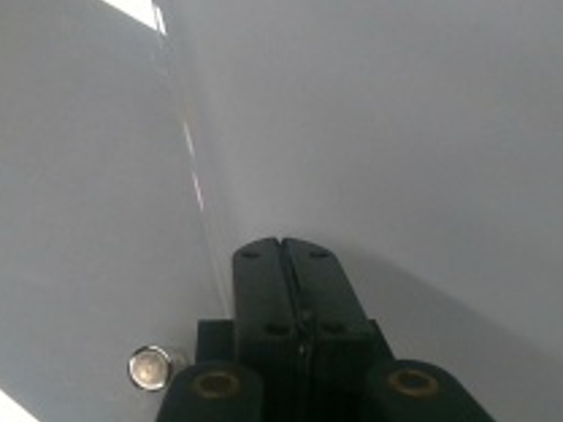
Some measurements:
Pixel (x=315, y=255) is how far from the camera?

roughly 12.3 centimeters

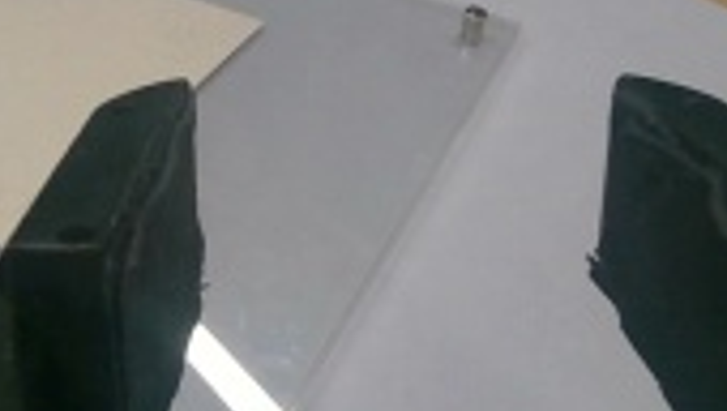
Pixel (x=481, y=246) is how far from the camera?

roughly 26.9 centimeters

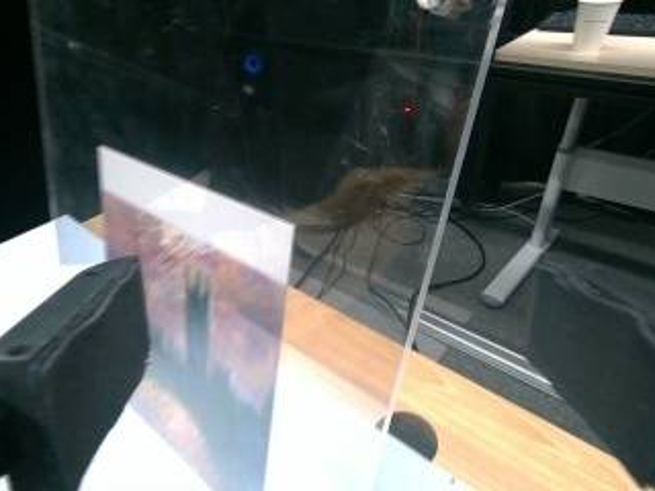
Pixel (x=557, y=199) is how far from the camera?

roughly 146.4 centimeters

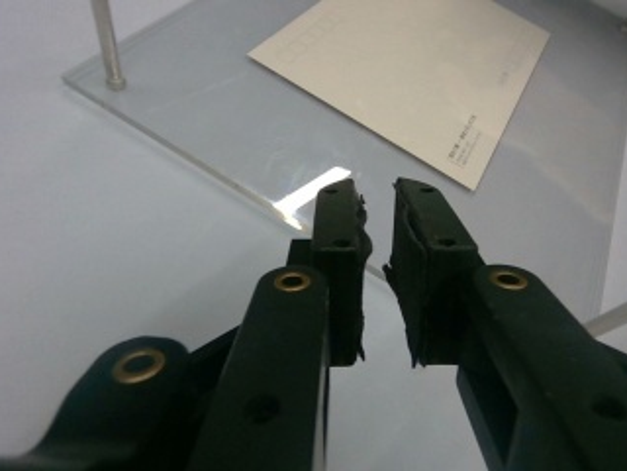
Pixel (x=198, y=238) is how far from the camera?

roughly 16.2 centimeters

